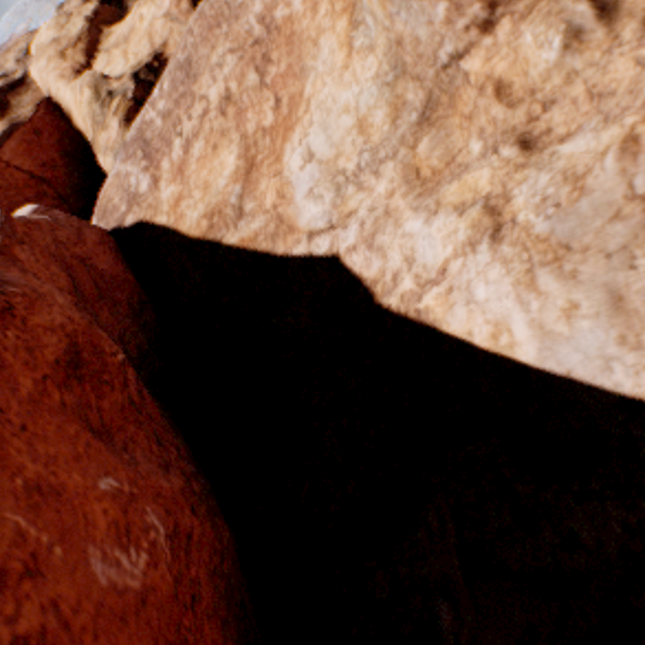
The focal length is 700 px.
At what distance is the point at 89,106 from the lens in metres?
32.8

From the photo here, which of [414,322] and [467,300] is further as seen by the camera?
[414,322]

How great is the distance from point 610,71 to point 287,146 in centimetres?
944

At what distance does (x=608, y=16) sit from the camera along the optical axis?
45.2 ft

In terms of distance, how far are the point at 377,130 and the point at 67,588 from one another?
522 inches

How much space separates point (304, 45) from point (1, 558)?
17080mm

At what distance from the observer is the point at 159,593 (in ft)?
28.8

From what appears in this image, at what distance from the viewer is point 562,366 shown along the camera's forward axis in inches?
451

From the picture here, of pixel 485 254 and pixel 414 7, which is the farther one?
pixel 414 7

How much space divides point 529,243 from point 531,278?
27.1 inches

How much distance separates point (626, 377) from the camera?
10839 mm

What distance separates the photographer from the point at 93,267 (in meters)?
20.4

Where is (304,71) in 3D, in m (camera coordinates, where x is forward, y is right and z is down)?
(20.00, -0.53, -7.19)

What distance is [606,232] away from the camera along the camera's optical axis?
1172cm

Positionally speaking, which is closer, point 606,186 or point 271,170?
point 606,186

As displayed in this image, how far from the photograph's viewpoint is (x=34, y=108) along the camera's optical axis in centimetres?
3576

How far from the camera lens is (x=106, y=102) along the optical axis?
3211 centimetres

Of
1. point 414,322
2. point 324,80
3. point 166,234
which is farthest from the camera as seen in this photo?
point 166,234

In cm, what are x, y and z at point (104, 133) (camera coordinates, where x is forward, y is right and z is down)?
(3163, -995, -866)

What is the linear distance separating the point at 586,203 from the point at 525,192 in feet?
4.56

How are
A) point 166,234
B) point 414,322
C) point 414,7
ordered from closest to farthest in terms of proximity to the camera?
point 414,322, point 414,7, point 166,234

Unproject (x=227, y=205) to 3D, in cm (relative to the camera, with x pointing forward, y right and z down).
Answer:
(2111, -288, -355)

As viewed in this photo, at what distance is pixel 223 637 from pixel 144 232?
15.7m
